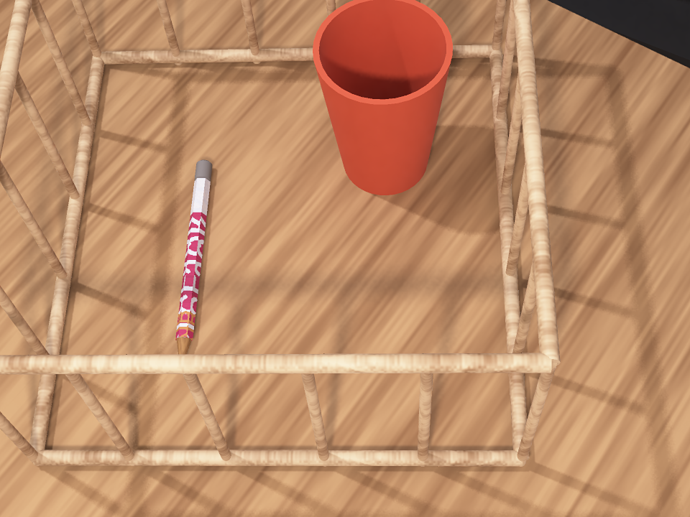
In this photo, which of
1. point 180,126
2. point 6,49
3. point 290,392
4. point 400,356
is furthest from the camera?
point 180,126

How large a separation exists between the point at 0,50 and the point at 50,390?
230 millimetres

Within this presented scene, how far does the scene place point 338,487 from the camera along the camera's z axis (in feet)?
1.68

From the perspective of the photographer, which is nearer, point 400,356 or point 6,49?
point 400,356

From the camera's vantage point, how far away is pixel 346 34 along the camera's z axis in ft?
1.77

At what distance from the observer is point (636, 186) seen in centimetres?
58.2

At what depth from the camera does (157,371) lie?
1.357ft

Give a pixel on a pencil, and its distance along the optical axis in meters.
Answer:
[193,256], 0.565 meters

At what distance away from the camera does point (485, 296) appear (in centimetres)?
55.5

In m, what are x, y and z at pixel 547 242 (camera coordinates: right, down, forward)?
(0.080, -0.006, 0.430)

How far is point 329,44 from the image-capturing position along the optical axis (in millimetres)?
532

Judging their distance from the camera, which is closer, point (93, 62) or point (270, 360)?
point (270, 360)

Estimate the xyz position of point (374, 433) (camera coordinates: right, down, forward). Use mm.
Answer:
(14, 84, 523)

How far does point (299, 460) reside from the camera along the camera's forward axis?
0.51 meters

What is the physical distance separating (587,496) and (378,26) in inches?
9.84

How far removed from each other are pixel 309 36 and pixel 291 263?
15.3cm

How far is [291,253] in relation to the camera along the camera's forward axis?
0.57 m

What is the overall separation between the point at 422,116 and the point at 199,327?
15.6cm
